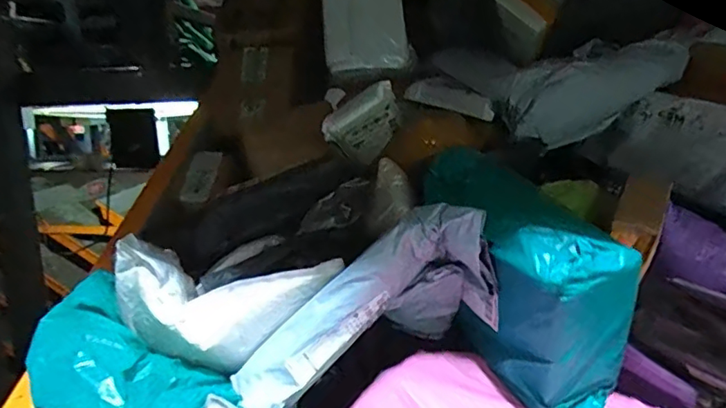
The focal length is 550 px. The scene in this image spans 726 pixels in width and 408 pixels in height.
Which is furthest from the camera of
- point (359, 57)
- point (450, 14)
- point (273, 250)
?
point (450, 14)

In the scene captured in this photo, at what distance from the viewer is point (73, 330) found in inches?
19.31

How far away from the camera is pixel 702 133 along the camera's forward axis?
2.060 ft

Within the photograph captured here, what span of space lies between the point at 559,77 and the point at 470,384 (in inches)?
15.07

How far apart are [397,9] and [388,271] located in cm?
44.3

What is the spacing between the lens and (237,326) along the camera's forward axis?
54.6 cm

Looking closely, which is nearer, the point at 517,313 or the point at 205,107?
the point at 517,313

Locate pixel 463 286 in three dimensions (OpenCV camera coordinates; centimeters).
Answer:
(11.5, 9.4, 62.5)

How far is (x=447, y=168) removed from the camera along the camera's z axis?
23.50 inches

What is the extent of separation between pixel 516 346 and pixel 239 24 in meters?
0.65

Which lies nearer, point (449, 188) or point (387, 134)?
point (449, 188)

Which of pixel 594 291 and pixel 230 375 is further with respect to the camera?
pixel 230 375

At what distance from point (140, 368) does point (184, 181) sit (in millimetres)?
299

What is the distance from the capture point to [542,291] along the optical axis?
18.37 inches

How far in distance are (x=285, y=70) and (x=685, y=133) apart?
554 mm

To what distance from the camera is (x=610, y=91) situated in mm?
690

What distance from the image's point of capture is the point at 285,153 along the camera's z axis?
29.02 inches

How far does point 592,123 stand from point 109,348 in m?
0.61

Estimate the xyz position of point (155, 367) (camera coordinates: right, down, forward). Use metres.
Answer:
(-0.199, 0.157, 0.524)

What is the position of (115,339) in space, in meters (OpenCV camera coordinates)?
(-0.234, 0.128, 0.516)

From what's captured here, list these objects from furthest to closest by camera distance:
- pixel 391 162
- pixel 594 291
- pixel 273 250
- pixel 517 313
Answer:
pixel 391 162 → pixel 273 250 → pixel 517 313 → pixel 594 291

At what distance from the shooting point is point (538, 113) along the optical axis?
679 millimetres

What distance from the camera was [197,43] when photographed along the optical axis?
255.0 centimetres
